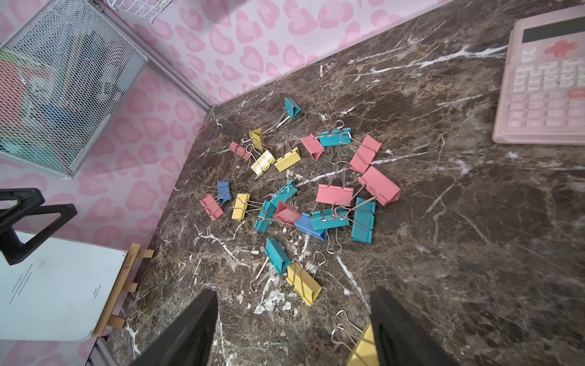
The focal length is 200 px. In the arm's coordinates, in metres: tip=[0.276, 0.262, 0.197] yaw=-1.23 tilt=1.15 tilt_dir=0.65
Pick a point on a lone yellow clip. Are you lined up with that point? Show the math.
Lone yellow clip: pixel (364, 345)
Going straight down, the gripper lands at: (386, 318)
Offset right in the image ≈ -0.023 m
Offset up in the image ≈ -0.022 m
Image right, in the arm's axes = (cos(yaw), sin(yaw)) = (cos(-1.23), sin(-1.23)) = (0.334, -0.942)
Image up, in the arm's axes = (-sin(yaw), cos(yaw)) = (0.942, 0.334)
Move = offset right * image right + offset up * image up = -0.023 * (0.334, -0.942) + (-0.022) * (0.942, 0.334) = (-0.028, 0.014) m
New position = tip + move = (0.276, 0.262) + (-0.028, 0.014) = (0.248, 0.276) m
Distance to move = sqrt((-0.028)^2 + 0.014^2) = 0.031 m
Lined up (within 0.02 m)? 0.031 >= 0.02, so no
